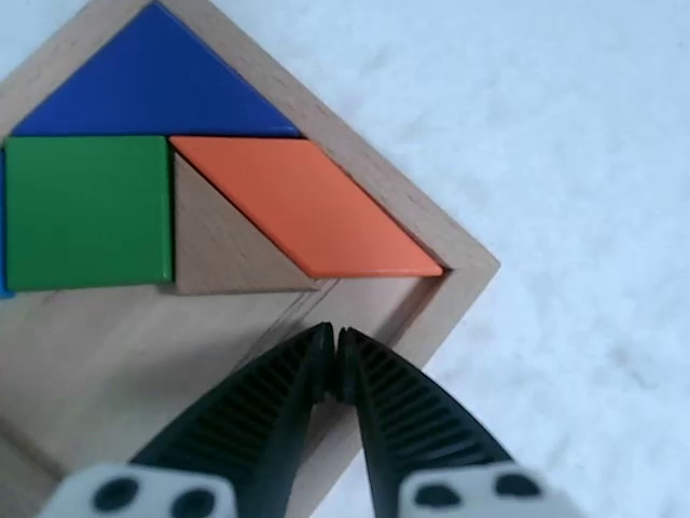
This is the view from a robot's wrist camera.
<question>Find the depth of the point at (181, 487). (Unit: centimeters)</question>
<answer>Roughly 7.1 centimeters.</answer>
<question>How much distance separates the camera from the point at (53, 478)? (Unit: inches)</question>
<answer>4.3 inches from the camera.</answer>
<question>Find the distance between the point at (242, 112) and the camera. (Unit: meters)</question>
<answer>That's 0.117 meters.</answer>
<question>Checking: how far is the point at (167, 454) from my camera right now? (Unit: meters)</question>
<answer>0.081 meters or so.</answer>
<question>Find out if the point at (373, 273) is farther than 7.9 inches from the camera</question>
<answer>No</answer>
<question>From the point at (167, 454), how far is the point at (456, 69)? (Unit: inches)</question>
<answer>roughly 4.6 inches</answer>
